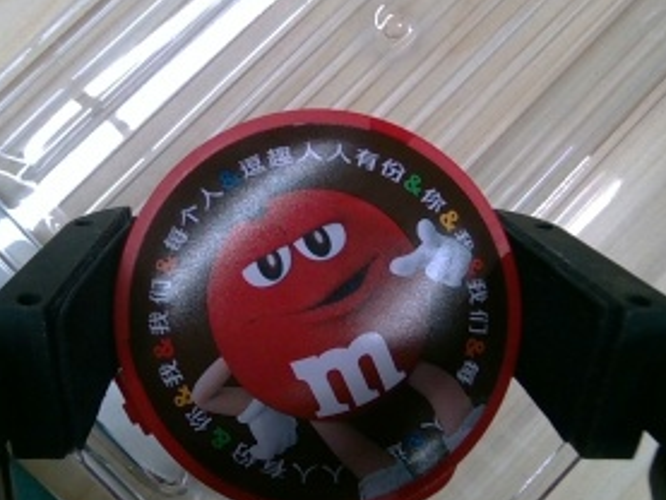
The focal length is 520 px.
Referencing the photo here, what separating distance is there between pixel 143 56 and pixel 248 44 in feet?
0.111

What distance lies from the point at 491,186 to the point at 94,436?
0.145 metres

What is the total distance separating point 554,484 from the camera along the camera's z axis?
17.0 centimetres

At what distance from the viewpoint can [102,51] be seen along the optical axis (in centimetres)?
15.7

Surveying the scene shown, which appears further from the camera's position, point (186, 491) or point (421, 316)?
point (186, 491)

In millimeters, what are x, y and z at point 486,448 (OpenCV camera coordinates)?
(47, 61, 167)

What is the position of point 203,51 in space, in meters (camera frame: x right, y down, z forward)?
(-0.041, -0.063, 0.162)

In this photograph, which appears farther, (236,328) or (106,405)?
(106,405)

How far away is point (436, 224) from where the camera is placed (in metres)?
0.087

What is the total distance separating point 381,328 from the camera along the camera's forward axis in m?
0.085

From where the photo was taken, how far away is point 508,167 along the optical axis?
0.571 ft

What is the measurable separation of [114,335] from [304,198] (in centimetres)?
3.9

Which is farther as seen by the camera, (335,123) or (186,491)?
(186,491)

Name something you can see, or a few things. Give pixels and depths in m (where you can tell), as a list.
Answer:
- round red candy tin [316, 308]: 0.084 m
- clear plastic tray [534, 63]

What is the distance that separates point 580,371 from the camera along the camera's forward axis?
82 mm

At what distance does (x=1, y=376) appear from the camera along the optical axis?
0.067m

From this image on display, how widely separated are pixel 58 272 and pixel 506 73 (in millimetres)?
154

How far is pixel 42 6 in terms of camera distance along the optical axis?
0.155 metres
